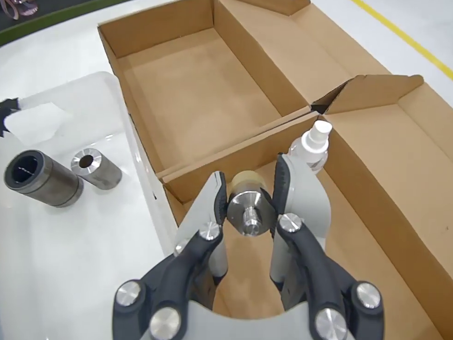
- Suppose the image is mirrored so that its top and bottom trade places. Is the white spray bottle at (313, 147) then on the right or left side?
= right
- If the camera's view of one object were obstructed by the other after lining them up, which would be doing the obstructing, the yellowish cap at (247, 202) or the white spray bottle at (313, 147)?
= the yellowish cap
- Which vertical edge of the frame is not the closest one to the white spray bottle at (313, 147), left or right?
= left
